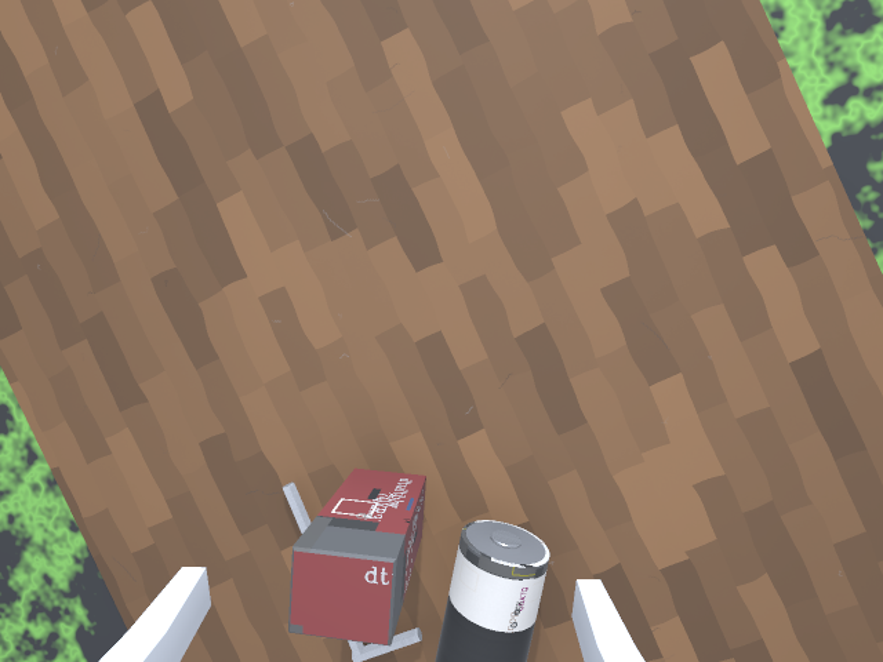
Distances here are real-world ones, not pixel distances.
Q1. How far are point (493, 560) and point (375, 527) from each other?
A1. 4cm

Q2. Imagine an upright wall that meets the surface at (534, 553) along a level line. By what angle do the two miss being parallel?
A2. 0°

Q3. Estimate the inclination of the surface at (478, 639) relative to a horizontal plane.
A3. 15°

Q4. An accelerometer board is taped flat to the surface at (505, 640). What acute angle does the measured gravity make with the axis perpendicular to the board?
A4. 18°

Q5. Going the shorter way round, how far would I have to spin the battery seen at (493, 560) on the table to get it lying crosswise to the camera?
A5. 79°

